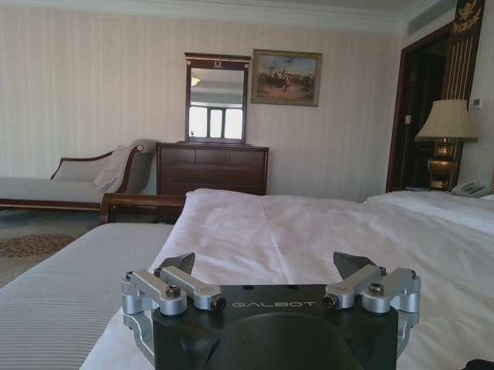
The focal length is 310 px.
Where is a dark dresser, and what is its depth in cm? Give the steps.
Position in the image: (189, 166)
Edge pixels: (157, 168), (267, 168)
Size in the image = 267 - 157 = 110 px
Physical size ~ 112.5 cm
Distance from the camera = focal length * physical size / size in the image = 310 * 112.5 / 110 = 317.0 cm
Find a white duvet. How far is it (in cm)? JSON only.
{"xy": [248, 239], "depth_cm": 86.9}
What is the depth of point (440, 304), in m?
0.58
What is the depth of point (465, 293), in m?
0.63
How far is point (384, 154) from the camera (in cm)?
370.4
